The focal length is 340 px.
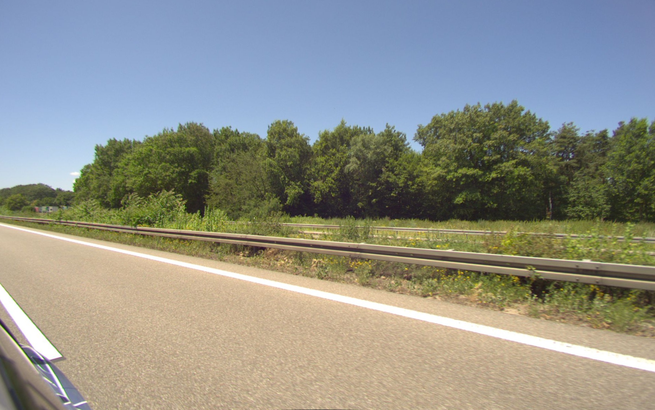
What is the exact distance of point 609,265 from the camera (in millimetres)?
4535

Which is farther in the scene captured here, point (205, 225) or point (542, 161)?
point (542, 161)

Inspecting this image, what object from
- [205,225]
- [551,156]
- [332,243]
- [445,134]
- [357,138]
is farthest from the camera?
[357,138]

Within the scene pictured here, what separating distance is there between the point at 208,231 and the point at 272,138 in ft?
148

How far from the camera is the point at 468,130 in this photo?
2052 inches

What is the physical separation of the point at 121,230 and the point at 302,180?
39.9 metres

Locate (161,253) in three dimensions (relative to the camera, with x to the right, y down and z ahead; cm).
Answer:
(-536, 159, 1136)

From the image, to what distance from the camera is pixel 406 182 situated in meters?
55.5

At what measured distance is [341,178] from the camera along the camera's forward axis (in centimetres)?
5648

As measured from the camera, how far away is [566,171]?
55538 mm

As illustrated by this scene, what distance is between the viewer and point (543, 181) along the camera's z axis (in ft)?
183

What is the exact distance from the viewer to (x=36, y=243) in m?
15.3

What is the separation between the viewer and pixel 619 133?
55.0 metres

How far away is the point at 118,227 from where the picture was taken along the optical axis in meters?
16.5

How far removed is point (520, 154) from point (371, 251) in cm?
4767

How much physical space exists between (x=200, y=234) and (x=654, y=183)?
59204mm

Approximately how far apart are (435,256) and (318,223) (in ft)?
124

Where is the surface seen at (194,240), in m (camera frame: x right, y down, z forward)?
(-4.43, 1.22, 11.82)

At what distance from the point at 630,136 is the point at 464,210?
959 inches

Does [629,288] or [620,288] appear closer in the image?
[620,288]

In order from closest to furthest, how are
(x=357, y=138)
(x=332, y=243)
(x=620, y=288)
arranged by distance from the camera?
(x=620, y=288) → (x=332, y=243) → (x=357, y=138)

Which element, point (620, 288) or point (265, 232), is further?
point (265, 232)

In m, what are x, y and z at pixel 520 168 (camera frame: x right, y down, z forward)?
(26.86, -4.60, 46.25)
